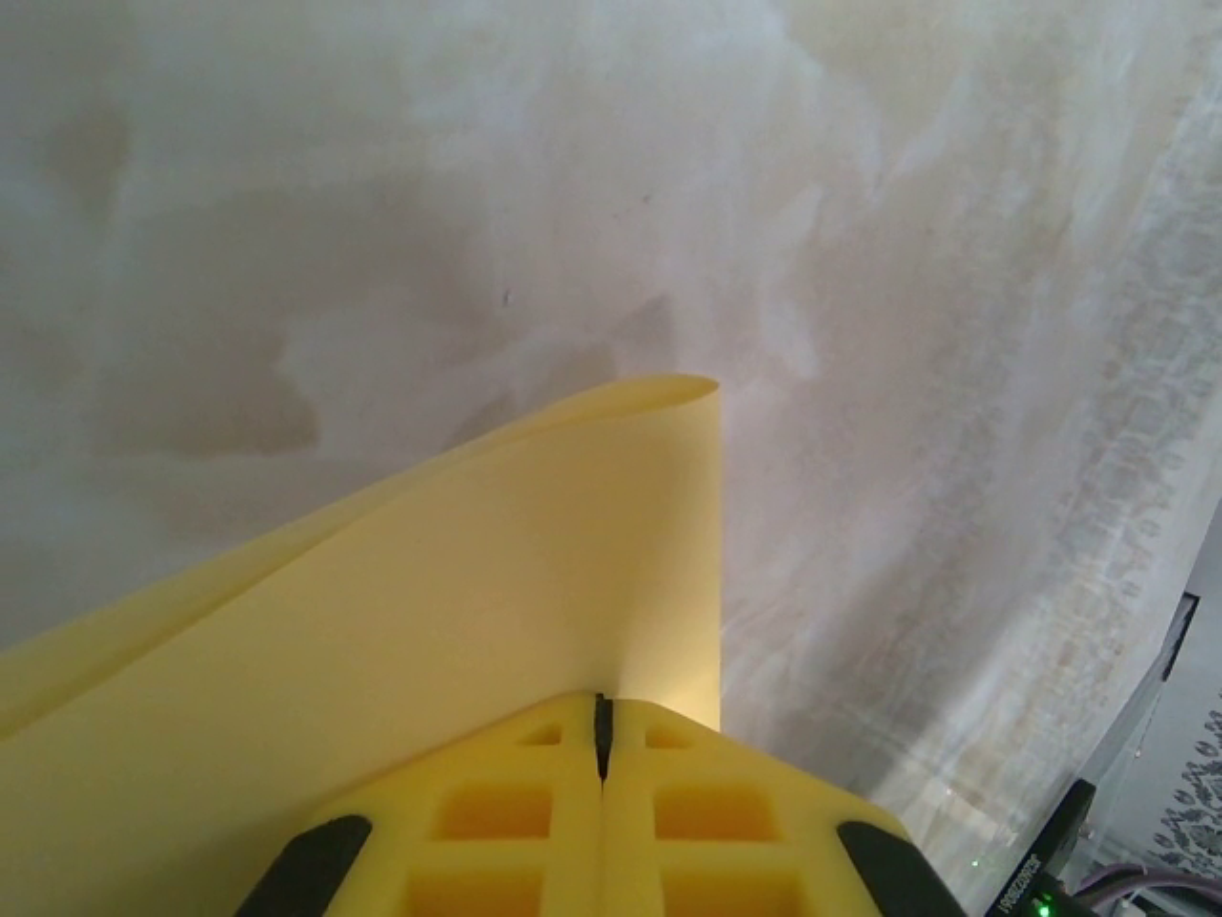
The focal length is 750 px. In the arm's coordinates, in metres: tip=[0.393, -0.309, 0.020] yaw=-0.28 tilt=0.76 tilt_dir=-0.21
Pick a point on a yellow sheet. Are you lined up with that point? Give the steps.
Yellow sheet: pixel (537, 564)
Going straight down, the gripper lands at: (590, 728)
Gap right in the picture ≈ -0.008 m
Gap up in the picture ≈ 0.028 m
Picture right, in the arm's axes = (cos(yaw), sin(yaw)) = (cos(-0.28), sin(-0.28)) = (0.961, -0.276)
Picture up, in the arm's axes = (-sin(yaw), cos(yaw)) = (0.276, 0.961)
Move = gap right × picture right + gap up × picture up = -0.008 × (0.961, -0.276) + 0.028 × (0.276, 0.961) = (0.000, 0.029) m
Goal = tip + move = (0.393, -0.309) + (0.000, 0.029) = (0.393, -0.280) m
Length of the move = √(0.000² + 0.029²) = 0.029 m
Lined up (within 0.02 m)? 0.029 ≥ 0.02, so no
